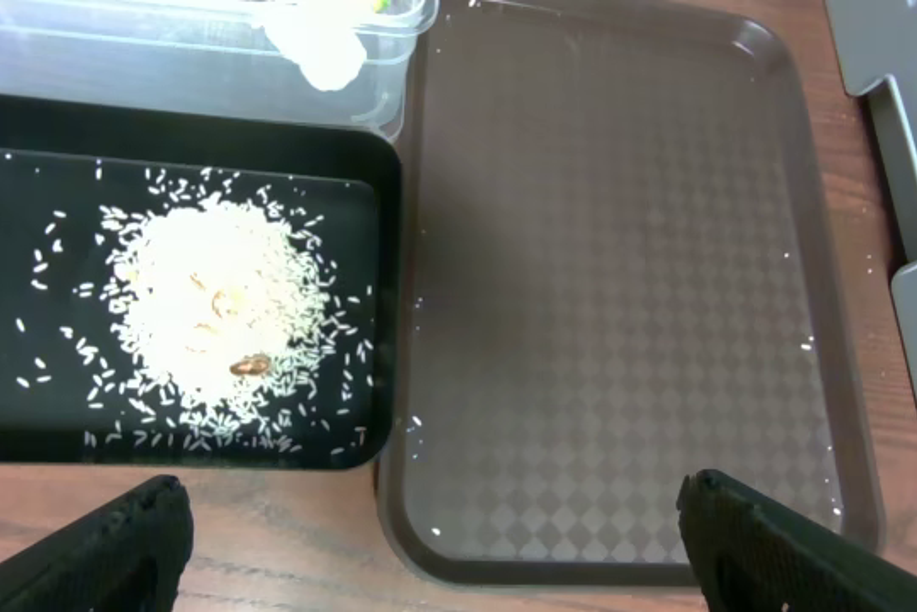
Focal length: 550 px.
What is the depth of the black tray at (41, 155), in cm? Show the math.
Physical size ≈ 18.9 cm
Opposite edges: (136, 461), (143, 111)
Size in pixels = sqrt((143 - 136)^2 + (461 - 111)^2) = 350 px
Distance = focal length * physical size / size in pixels = 550 * 18.9 / 350 = 29.7 cm
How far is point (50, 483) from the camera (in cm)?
27.6
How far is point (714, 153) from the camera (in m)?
0.40
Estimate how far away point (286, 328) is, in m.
0.31
